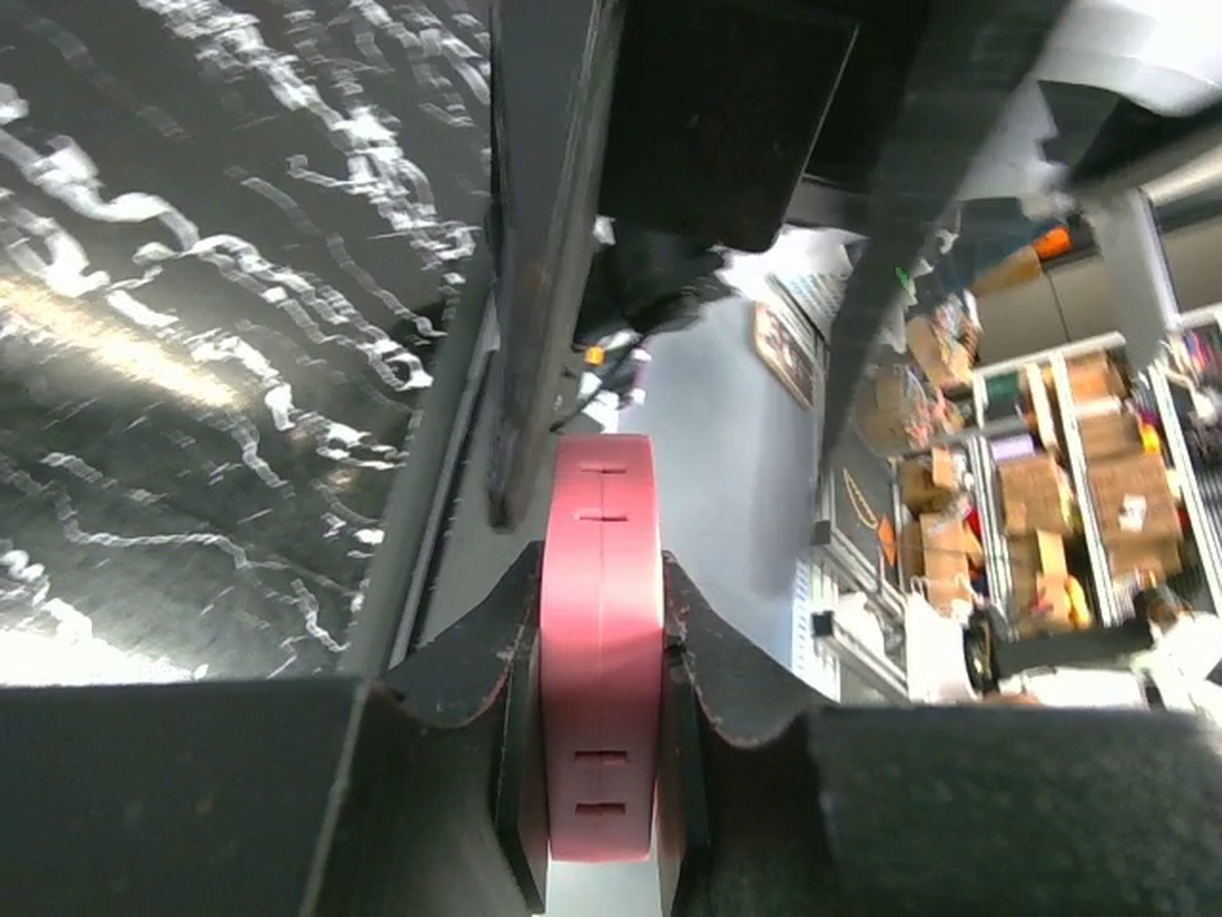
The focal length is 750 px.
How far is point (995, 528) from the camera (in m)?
3.721
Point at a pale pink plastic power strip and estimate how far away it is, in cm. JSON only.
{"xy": [600, 616], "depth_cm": 10.0}
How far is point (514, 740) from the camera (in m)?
0.076
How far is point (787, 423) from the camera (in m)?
0.911
